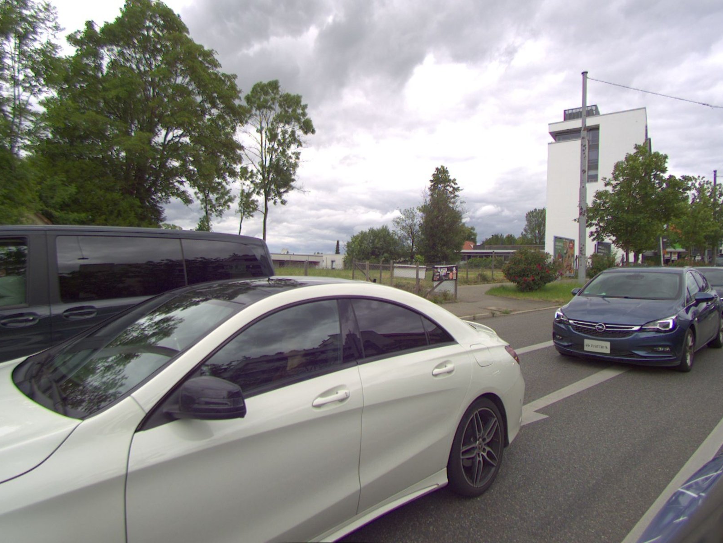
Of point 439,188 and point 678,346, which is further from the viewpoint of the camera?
point 439,188

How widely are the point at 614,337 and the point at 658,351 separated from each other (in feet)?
1.74

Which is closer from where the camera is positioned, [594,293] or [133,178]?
[594,293]

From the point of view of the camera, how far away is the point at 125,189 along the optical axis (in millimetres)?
26467

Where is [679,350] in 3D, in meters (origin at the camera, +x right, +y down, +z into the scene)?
(4.28, 1.01, 6.38)

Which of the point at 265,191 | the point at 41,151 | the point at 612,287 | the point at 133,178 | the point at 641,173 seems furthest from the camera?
the point at 265,191

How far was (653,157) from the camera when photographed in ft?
90.6

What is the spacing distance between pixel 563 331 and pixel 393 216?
57.0 meters

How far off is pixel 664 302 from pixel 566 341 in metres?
1.39

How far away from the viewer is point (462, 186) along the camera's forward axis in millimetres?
69628

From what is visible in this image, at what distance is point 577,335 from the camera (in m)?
6.88

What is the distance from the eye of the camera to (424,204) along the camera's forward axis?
210 ft

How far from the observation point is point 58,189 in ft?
65.2

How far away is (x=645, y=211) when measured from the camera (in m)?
28.0

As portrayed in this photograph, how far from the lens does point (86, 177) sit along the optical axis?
21671 millimetres

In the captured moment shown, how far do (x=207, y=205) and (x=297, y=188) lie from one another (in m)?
10.6

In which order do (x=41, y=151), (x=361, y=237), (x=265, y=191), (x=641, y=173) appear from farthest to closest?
1. (x=361, y=237)
2. (x=265, y=191)
3. (x=641, y=173)
4. (x=41, y=151)

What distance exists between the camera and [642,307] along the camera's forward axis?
664 centimetres

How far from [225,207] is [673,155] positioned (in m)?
32.9

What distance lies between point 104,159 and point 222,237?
74.1 ft

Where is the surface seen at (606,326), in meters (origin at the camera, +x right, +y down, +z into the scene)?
(3.45, 0.75, 6.61)

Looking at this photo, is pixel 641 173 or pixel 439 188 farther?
pixel 439 188

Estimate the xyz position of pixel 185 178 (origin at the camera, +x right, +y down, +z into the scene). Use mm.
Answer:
(-11301, -5767, 28018)
